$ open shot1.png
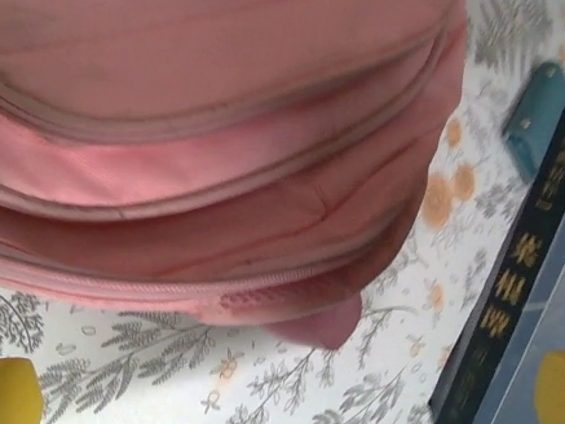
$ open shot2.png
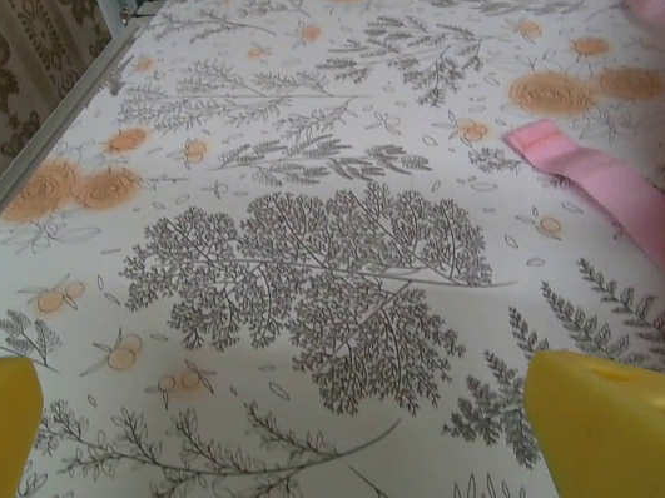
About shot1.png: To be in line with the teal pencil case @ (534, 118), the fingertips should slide 0.213 m right.
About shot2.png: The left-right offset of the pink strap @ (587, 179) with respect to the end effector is 0.139 m right.
